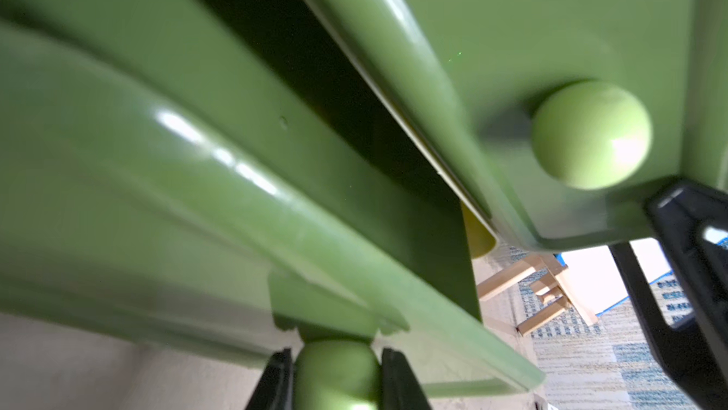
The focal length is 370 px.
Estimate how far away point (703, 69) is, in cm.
7.2
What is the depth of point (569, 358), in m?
0.577
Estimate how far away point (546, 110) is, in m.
0.077
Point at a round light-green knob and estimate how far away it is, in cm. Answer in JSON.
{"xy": [591, 122], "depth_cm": 7.2}
